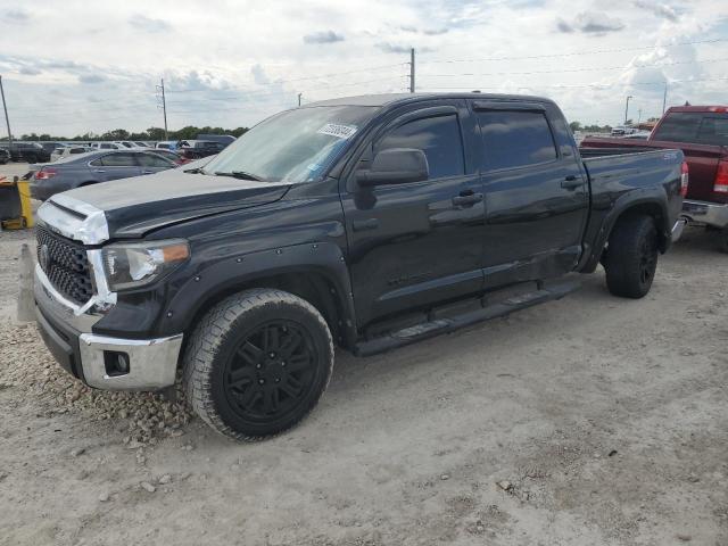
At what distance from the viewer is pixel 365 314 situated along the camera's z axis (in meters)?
3.55

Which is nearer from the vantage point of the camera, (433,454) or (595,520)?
(595,520)

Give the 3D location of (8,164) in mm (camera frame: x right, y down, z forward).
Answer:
(-23888, -7300, 39250)

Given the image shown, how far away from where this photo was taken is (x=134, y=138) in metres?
71.6

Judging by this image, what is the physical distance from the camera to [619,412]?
3533mm

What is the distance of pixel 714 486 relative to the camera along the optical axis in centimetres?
279

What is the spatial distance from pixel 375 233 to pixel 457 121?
1123 mm

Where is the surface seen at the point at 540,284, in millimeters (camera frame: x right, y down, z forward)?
(1417, 96, 4680)

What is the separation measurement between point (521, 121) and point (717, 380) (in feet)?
7.55

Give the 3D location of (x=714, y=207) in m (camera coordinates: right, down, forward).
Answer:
(4.22, -0.79, 7.02)

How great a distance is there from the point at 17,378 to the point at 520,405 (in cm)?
336

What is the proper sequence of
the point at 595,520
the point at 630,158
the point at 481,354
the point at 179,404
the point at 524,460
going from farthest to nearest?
the point at 630,158
the point at 481,354
the point at 179,404
the point at 524,460
the point at 595,520

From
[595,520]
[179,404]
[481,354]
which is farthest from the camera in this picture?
[481,354]

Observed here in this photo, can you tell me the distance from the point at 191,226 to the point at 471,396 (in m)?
2.05

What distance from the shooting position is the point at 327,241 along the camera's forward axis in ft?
10.7

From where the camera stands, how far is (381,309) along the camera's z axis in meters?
3.62

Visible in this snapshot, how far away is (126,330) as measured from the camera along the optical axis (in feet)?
9.06

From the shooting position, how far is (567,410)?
3.57 metres

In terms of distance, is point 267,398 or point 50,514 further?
point 267,398

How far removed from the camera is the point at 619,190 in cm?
505

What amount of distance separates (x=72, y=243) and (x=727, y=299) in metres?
5.88

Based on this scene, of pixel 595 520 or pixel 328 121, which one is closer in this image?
pixel 595 520

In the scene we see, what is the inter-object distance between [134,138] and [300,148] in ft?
246
